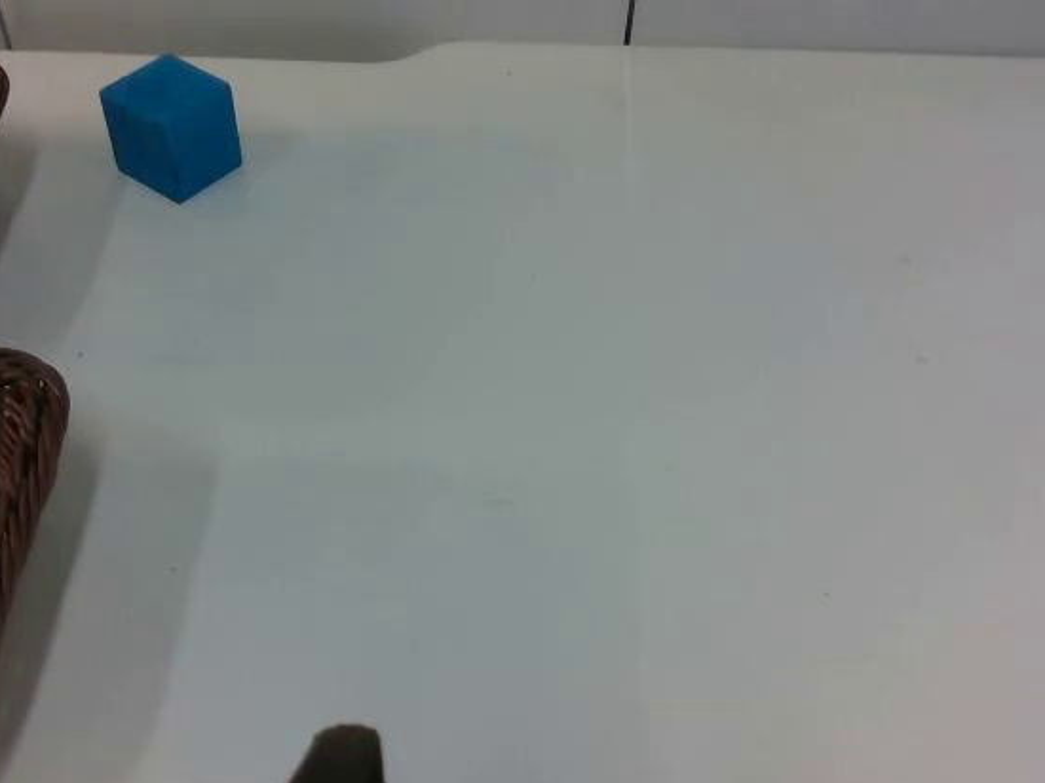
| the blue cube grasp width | 2.9 inches |
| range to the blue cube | 23.3 inches |
